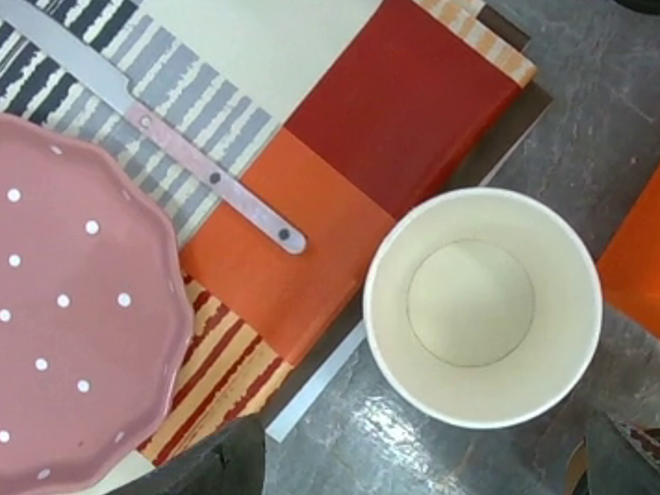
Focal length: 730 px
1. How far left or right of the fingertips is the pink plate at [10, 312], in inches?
Left 8.6 inches.
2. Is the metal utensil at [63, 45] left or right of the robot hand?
Left.
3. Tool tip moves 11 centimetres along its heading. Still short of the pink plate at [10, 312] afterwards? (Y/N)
Y.
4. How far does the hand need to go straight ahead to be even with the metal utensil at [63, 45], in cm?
27.5 centimetres.
